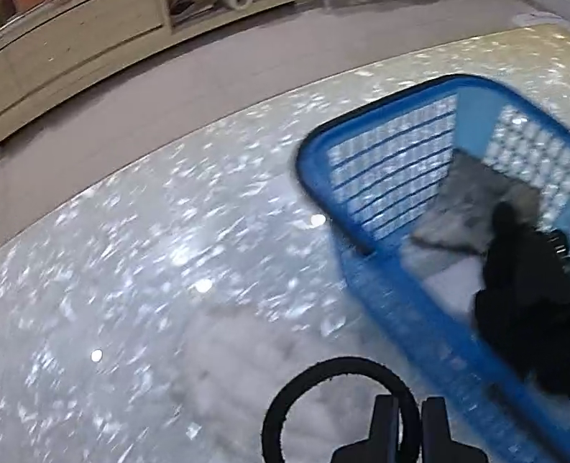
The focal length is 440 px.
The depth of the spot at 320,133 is 27.2 centimetres.
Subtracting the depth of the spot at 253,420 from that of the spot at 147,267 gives 12.0 centimetres.
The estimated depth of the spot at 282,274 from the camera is 37.4 centimetres.
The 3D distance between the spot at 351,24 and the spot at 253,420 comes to 160.2 centimetres.
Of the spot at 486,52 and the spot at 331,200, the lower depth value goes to the spot at 331,200.
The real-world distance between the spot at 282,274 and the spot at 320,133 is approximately 14.3 centimetres.
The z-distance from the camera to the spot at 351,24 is 156.5 centimetres.
